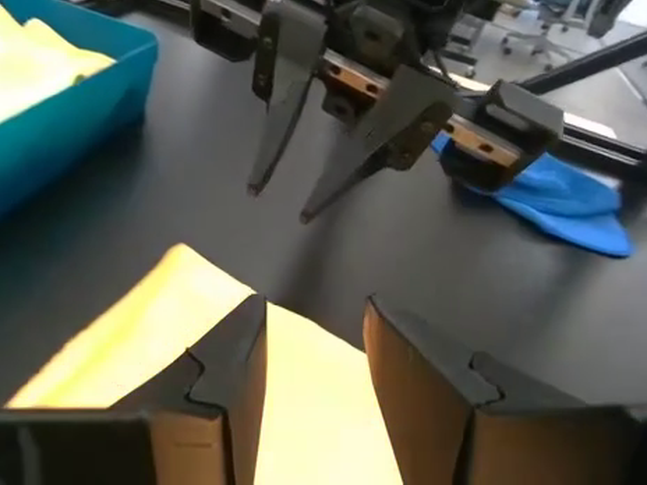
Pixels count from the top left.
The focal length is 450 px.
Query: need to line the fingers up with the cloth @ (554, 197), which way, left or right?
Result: Right.
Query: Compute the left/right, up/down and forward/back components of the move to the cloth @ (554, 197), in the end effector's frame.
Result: 26.3 cm right, 5.7 cm down, 33.6 cm forward.
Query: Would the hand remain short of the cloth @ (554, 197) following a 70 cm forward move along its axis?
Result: No.
